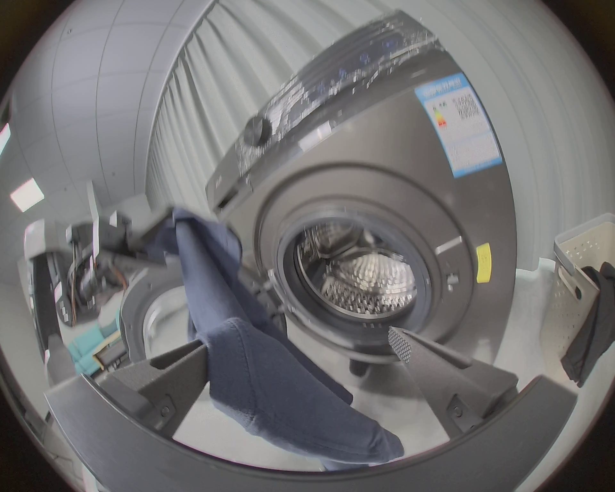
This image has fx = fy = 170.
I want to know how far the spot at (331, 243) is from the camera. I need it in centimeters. ~64.9 centimeters
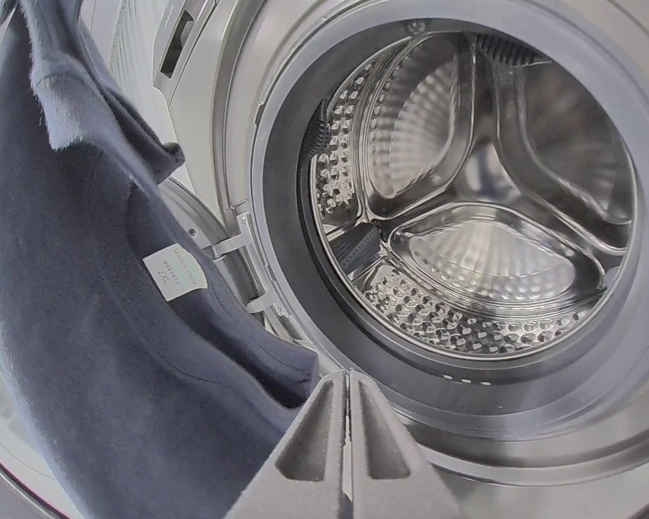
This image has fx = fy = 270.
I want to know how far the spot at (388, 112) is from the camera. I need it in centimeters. ~43.7 centimeters
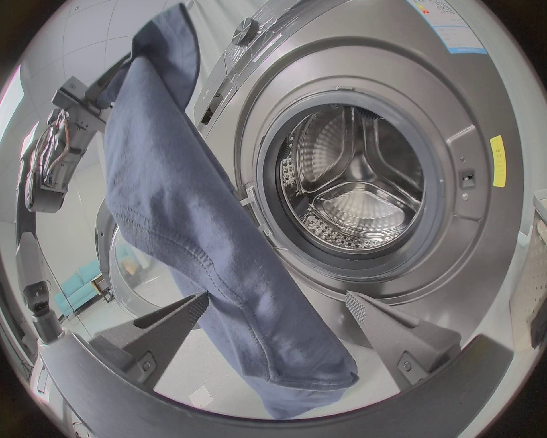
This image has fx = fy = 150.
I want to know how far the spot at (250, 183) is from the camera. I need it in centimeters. ~34.0 centimeters
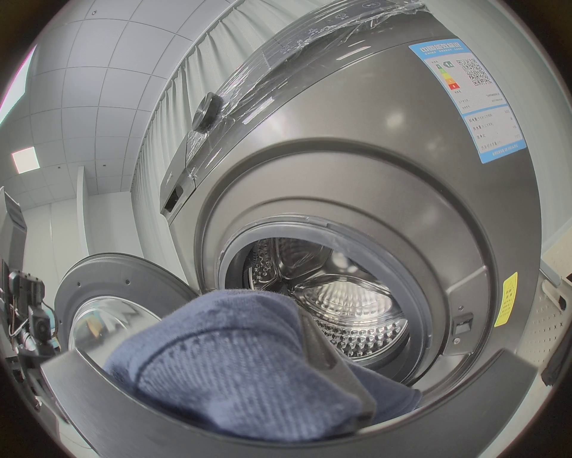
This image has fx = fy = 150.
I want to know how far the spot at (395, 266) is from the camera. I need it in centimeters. ~10.8 centimeters
